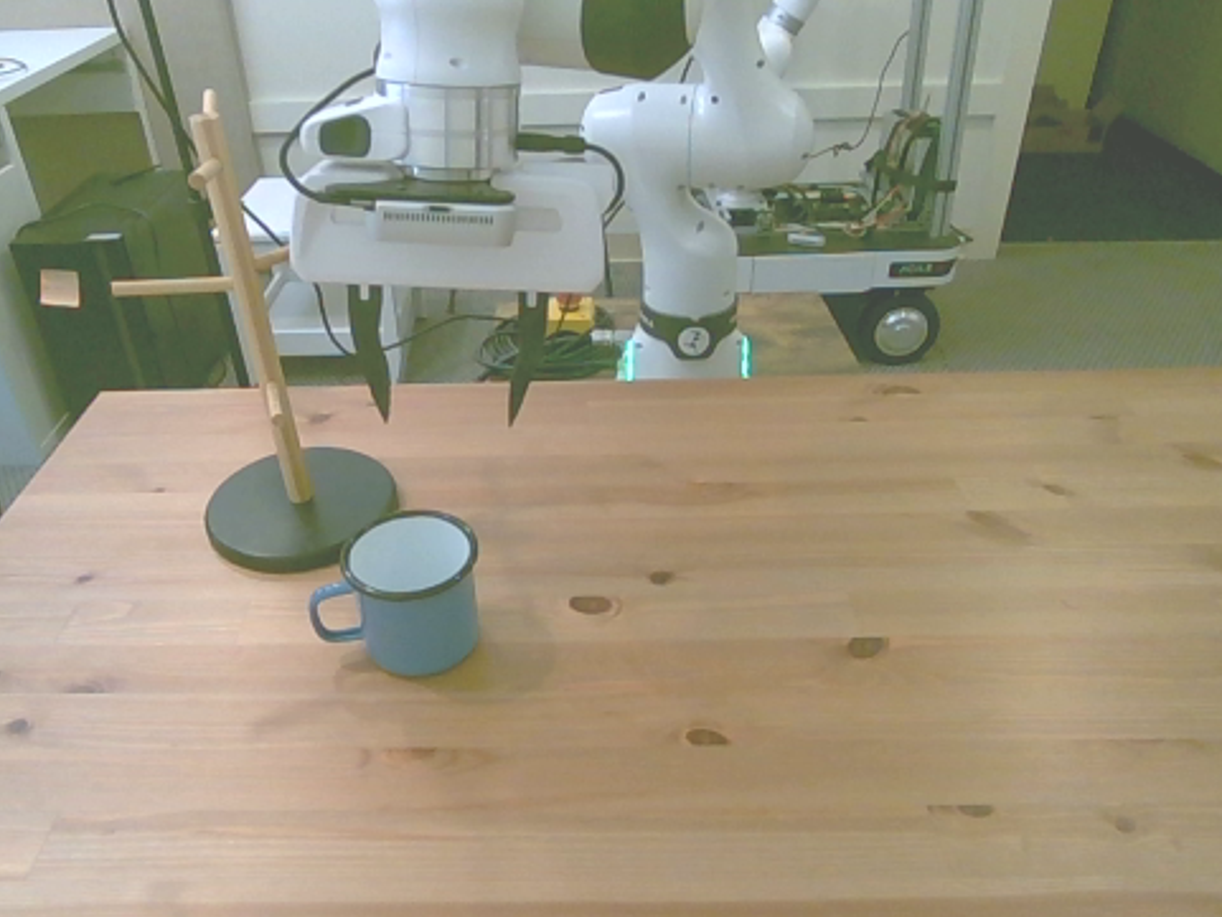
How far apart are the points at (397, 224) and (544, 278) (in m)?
0.098
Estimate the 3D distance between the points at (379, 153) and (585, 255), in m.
0.139
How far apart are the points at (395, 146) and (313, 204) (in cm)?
6.9
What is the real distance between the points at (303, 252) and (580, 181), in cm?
17.9
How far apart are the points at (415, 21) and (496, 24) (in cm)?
4.5
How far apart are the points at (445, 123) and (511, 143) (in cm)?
4.7
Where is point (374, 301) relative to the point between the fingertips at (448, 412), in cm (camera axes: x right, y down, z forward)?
-4.3, -7.1, -4.8
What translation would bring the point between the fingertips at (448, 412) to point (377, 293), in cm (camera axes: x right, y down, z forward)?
-4.1, -7.5, -5.0
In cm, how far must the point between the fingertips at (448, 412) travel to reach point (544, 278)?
12.4
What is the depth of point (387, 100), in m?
0.564
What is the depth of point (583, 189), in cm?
60.0
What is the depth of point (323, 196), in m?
0.600
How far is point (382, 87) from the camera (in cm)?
56.6
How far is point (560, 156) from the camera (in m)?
0.605
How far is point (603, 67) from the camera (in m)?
0.611
